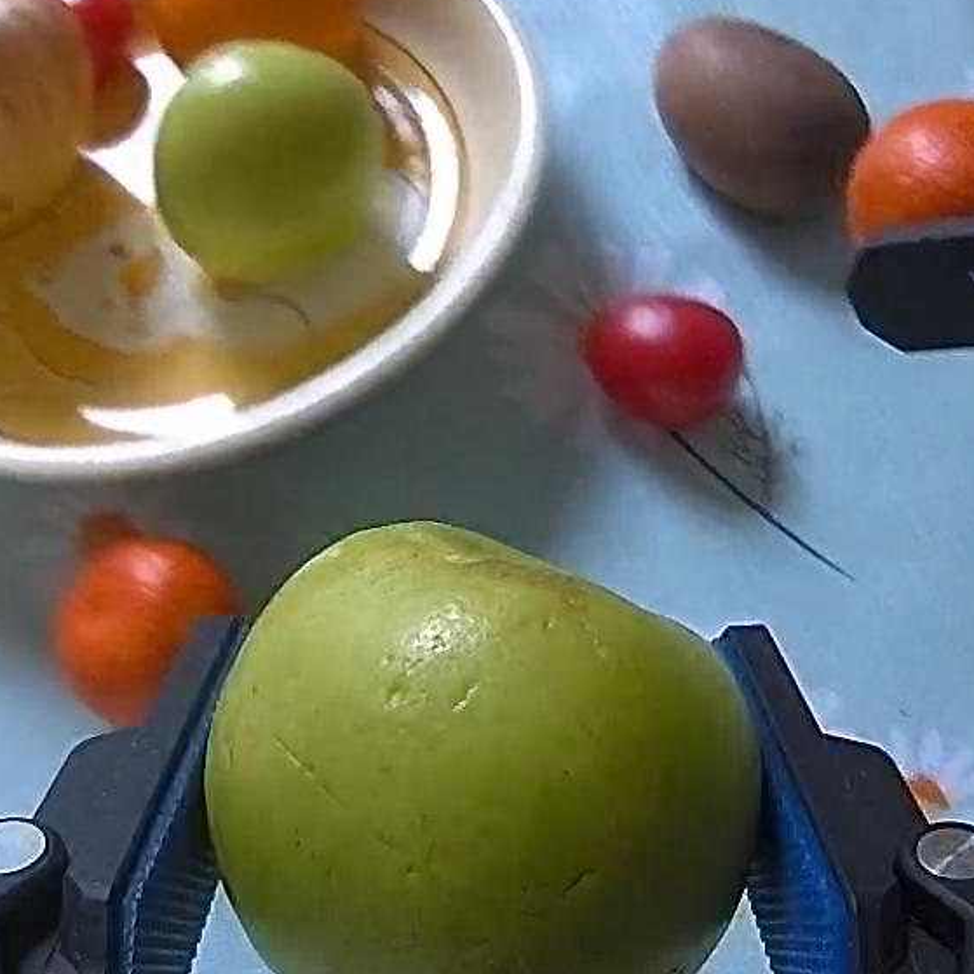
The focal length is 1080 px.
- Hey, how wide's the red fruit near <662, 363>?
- ~36 millimetres
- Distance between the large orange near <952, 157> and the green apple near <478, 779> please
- ~118 millimetres
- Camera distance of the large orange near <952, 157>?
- ~147 millimetres
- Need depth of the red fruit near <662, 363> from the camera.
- ~230 millimetres
